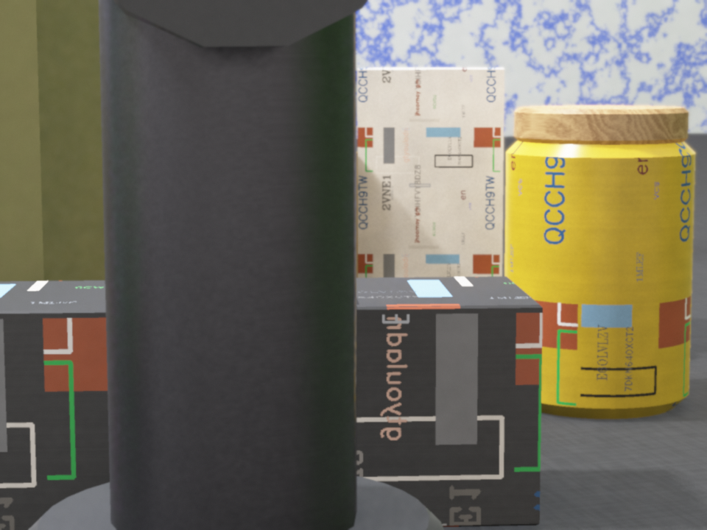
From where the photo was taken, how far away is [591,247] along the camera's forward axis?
2.082ft

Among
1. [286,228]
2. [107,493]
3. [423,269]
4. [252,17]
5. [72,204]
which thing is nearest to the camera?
[252,17]

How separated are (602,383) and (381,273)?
0.563 ft

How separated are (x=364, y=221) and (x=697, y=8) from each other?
2911 millimetres

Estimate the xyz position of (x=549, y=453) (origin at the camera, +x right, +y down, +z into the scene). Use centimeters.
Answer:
(7.7, 7.4, 59.1)

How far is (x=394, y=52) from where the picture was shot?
3308 mm

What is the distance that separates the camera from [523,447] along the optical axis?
0.49m

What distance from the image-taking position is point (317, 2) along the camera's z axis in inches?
13.07

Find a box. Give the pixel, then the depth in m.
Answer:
(430, 171), 0.771 m

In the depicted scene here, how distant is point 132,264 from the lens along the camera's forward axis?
359 millimetres

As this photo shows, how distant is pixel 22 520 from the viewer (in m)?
0.49

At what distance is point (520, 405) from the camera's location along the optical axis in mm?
492

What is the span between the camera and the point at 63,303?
1.618 ft

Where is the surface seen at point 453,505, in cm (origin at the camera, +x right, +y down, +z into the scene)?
(3.3, 7.9, 49.5)

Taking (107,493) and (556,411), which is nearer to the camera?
(107,493)

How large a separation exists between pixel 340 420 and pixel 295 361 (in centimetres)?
2.3

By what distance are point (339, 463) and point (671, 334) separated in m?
0.31

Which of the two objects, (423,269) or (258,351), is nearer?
(258,351)
